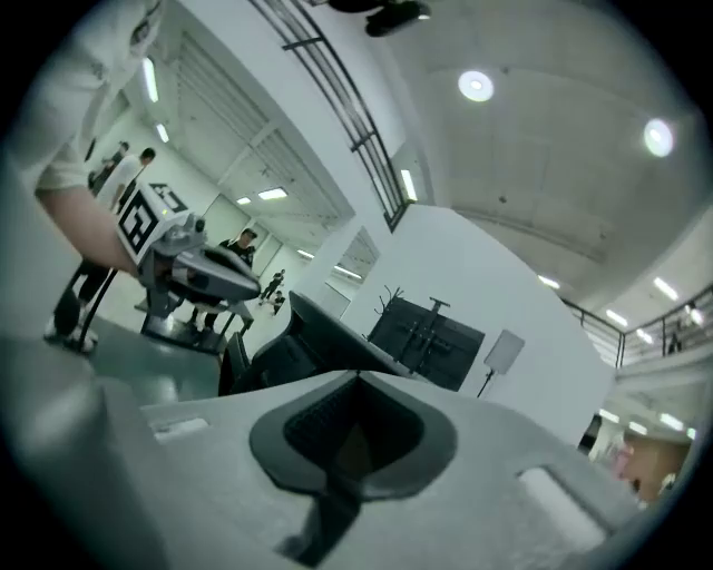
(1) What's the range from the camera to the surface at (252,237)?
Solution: around 6.7 ft
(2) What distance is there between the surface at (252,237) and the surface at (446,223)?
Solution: around 9.9 ft
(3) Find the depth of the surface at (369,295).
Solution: around 8.5 ft
